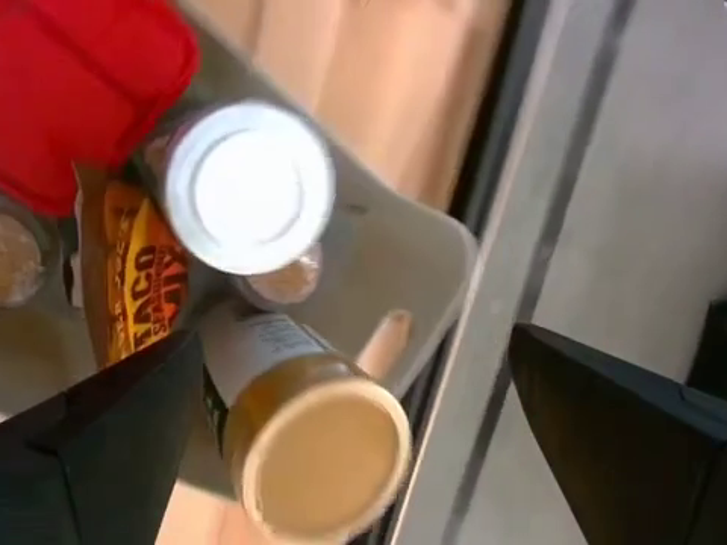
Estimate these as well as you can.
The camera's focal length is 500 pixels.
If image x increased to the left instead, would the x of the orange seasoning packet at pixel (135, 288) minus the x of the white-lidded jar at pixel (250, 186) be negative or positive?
positive

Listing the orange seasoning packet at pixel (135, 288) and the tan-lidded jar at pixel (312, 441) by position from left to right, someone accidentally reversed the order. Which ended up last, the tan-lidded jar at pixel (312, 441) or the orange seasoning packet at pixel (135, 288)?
the orange seasoning packet

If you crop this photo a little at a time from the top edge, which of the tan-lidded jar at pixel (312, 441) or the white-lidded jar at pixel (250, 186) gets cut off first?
the white-lidded jar

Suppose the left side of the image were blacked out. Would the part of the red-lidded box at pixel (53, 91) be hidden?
yes

